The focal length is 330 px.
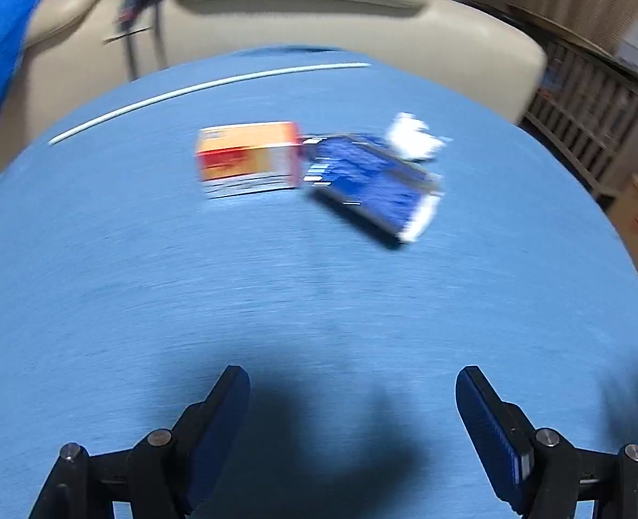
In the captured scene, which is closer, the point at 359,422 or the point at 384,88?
the point at 359,422

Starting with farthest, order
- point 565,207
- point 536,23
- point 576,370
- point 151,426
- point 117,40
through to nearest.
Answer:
point 536,23 > point 117,40 > point 565,207 > point 576,370 > point 151,426

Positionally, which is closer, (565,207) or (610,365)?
(610,365)

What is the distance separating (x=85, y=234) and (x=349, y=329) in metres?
0.25

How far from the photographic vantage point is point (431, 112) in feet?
1.53

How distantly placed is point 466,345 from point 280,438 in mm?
142

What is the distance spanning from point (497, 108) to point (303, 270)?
747mm

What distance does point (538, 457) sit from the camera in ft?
0.19

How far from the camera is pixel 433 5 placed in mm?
532

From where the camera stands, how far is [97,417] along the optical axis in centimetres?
15.7

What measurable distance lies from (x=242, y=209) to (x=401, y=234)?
0.14m

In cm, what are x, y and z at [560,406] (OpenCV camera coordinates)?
(17.9, 10.9, 18.3)

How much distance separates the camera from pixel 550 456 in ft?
0.18

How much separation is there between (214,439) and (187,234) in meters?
0.21

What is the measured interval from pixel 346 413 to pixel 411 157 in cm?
26.1

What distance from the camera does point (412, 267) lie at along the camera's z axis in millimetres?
255

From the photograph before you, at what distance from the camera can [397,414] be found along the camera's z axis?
18.0cm

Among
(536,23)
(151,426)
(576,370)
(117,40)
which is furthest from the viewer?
(536,23)

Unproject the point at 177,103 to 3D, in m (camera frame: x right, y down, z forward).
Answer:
(-0.207, -0.226, 0.413)

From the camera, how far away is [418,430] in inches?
6.85

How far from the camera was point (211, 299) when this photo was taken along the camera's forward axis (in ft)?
0.72

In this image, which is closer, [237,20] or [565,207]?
[565,207]

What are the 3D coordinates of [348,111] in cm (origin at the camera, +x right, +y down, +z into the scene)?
(3.7, -20.4, 42.5)
